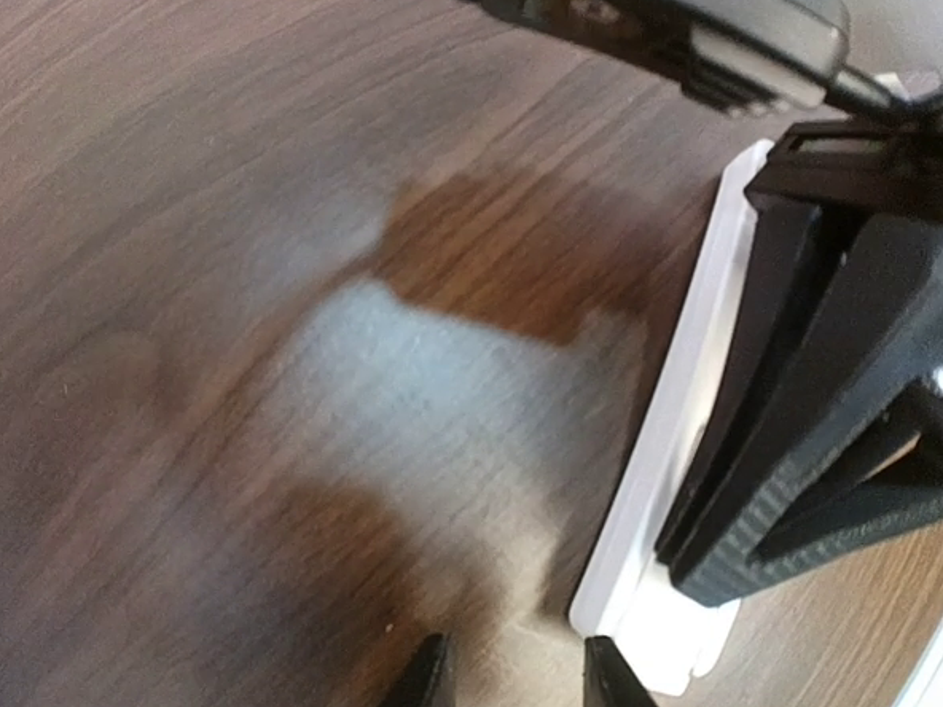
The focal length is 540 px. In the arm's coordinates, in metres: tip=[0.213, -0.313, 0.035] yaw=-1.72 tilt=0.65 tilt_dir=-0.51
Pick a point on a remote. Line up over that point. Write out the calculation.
Remote: pixel (673, 636)
Going straight down, the gripper lands at: (488, 620)
Error right in the picture ≈ 0.039 m
Error up in the picture ≈ -0.002 m
Picture right, in the arm's axes = (cos(yaw), sin(yaw)) = (cos(-1.72), sin(-1.72)) = (-0.149, -0.989)
Picture up, in the arm's axes = (-sin(yaw), cos(yaw)) = (0.989, -0.149)
Move = error right * picture right + error up * picture up = 0.039 * (-0.149, -0.989) + (-0.002) * (0.989, -0.149) = (-0.008, -0.038) m
Target = tip + move = (0.213, -0.313) + (-0.008, -0.038) = (0.205, -0.351) m
Length of the move = sqrt((-0.008)^2 + (-0.038)^2) = 0.039 m
Lined up before moving (within 0.02 m)? 0.039 >= 0.02, so no
